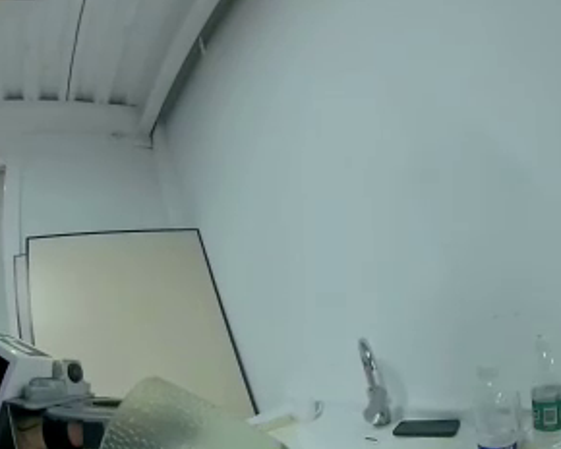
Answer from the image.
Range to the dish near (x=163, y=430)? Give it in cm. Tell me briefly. 12.1 centimeters from the camera.
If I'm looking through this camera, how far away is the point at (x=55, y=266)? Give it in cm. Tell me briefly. Approximately 115.3 centimeters.
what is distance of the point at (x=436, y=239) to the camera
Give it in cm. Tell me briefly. The point at (x=436, y=239) sits about 66.4 centimeters away.
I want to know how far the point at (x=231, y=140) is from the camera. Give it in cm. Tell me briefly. Depth: 142.5 centimeters.
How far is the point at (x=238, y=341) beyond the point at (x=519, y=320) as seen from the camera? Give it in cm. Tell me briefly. 82.3 centimeters farther.
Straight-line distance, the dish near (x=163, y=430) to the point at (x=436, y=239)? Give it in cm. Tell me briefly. Somewhere around 70.2 centimeters.
